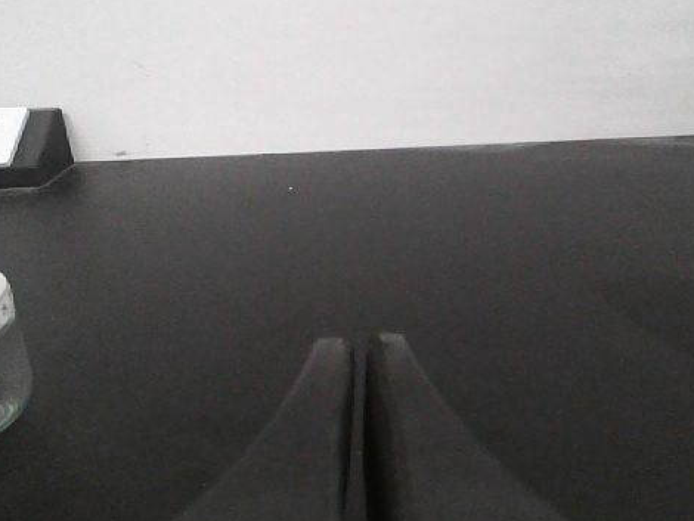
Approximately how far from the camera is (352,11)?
2.627 feet

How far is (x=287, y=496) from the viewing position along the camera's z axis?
76mm

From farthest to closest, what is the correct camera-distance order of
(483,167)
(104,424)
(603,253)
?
(483,167) → (603,253) → (104,424)

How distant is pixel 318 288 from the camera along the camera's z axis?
0.559 metres

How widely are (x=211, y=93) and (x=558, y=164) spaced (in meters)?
0.405

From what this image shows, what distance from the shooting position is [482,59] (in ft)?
2.700

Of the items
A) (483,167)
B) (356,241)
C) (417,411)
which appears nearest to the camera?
(417,411)

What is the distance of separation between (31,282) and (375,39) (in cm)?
44.9

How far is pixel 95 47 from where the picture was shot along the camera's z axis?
83.2 cm

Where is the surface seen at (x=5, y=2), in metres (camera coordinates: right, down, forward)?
(-0.383, -0.290, 0.812)

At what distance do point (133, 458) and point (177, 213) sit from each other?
0.356m

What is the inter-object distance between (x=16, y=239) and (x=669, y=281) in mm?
559

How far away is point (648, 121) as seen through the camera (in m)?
0.852

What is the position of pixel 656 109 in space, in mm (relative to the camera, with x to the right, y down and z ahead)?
(362, -177, 846)

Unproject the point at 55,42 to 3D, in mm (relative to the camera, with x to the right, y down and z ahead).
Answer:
(-334, -251, 831)

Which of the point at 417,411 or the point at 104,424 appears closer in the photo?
the point at 417,411

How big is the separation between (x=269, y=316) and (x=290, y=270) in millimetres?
71

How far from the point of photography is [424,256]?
599 millimetres

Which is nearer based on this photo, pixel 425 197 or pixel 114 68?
pixel 425 197

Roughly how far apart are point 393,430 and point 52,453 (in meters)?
0.364

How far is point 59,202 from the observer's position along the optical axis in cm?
76.3

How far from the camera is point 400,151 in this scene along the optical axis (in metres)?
0.856

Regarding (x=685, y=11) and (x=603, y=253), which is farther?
(x=685, y=11)
